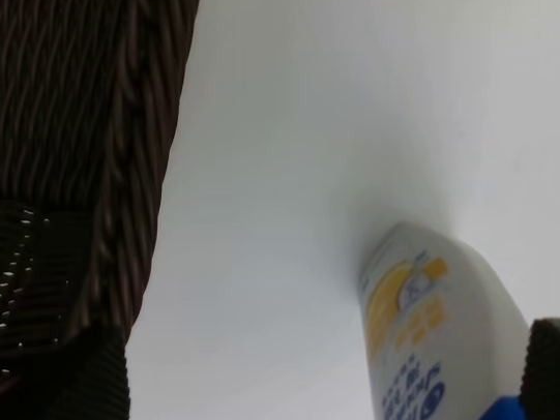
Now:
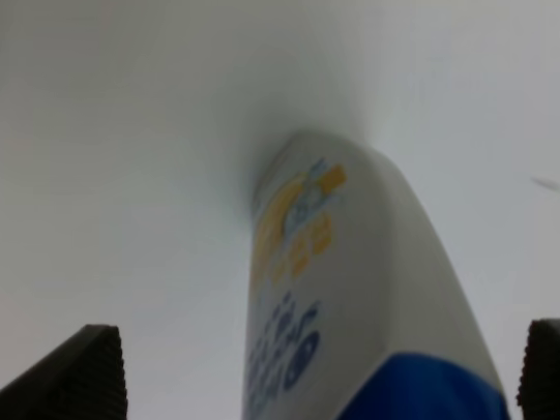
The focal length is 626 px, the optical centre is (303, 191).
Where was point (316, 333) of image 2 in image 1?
[441, 383]
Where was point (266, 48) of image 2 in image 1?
[376, 162]
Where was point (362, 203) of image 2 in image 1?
[464, 290]
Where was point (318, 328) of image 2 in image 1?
[442, 380]
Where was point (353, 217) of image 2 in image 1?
[458, 301]
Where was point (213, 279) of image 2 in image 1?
[326, 341]
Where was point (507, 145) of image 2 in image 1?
out of view
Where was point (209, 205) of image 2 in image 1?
[326, 281]
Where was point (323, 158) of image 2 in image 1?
[425, 251]
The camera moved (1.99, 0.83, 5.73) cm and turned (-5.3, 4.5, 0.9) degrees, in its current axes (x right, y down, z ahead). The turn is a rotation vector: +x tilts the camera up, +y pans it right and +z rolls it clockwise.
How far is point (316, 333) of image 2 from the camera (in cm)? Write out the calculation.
Match in image 1: (441, 383)
Lens distortion: small
With the camera's turn undone = (441, 383) rotated by (5.3, -4.5, -0.9) degrees = (390, 317)
Disparity in x = 390 − 316 = 74 px
Pixels from centre = 390 − 303 = 87 px
Depth = (focal length × move right − pixels from centre × move ahead) ÷ disparity = (626 × 1.99 − 87 × 5.73) ÷ 74 = (1245.74 − 498.51) ÷ 74 = 747.23 ÷ 74 = 10.1 cm
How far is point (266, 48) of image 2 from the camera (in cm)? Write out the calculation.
Match in image 1: (376, 162)
Lens distortion: small
With the camera's turn undone = (376, 162) rotated by (5.3, -4.5, -0.9) degrees = (326, 103)
Disparity in x = 326 − 266 = 60 px
Pixels from centre = 326 − 303 = 23 px
Depth = (focal length × move right − pixels from centre × move ahead) ÷ disparity = (626 × 1.99 − 23 × 5.73) ÷ 60 = (1245.74 − 131.79) ÷ 60 = 1113.95 ÷ 60 = 18.6 cm
